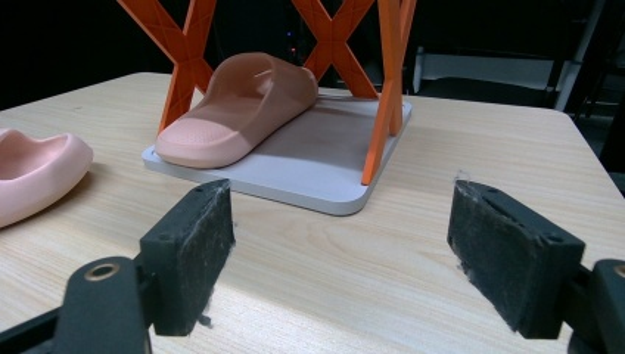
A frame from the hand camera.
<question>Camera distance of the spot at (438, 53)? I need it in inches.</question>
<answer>72.6 inches</answer>
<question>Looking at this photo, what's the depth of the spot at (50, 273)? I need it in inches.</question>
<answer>8.3 inches</answer>
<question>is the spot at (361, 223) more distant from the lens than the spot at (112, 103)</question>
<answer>no</answer>
